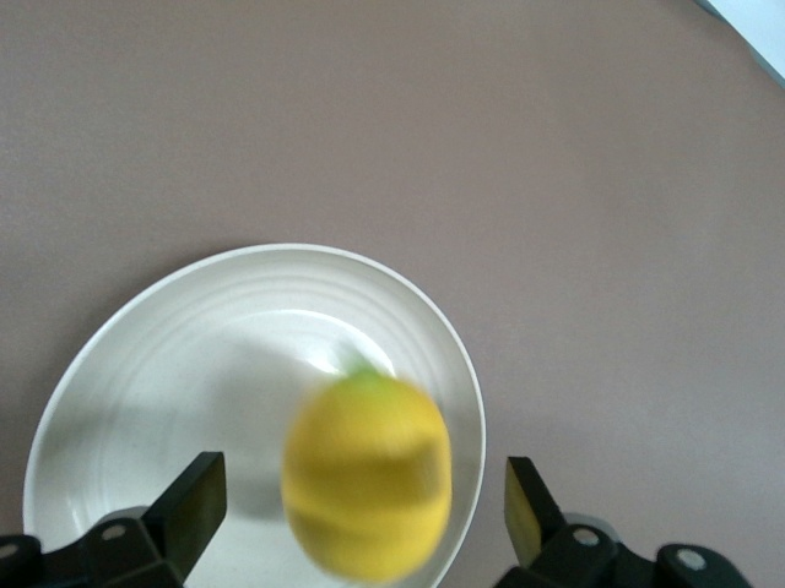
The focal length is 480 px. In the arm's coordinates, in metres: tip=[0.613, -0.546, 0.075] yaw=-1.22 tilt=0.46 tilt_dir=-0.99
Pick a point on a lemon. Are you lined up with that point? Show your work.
Lemon: pixel (364, 475)
Where the gripper would land: (360, 473)
Gap right in the image ≈ 0.001 m
Gap up in the image ≈ 0.000 m
Image right, in the arm's axes = (cos(yaw), sin(yaw)) = (cos(-1.22), sin(-1.22)) = (0.344, -0.939)
Image up, in the arm's axes = (-sin(yaw), cos(yaw)) = (0.939, 0.344)
Move = gap right × image right + gap up × image up = 0.001 × (0.344, -0.939) + 0.000 × (0.939, 0.344) = (0.000, -0.001) m
New position = tip + move = (0.613, -0.546) + (0.000, -0.001) = (0.613, -0.547) m
Distance to move = √(0.000² + (-0.001)²) = 0.001 m
Lined up (within 0.02 m)? 0.001 < 0.02, so yes
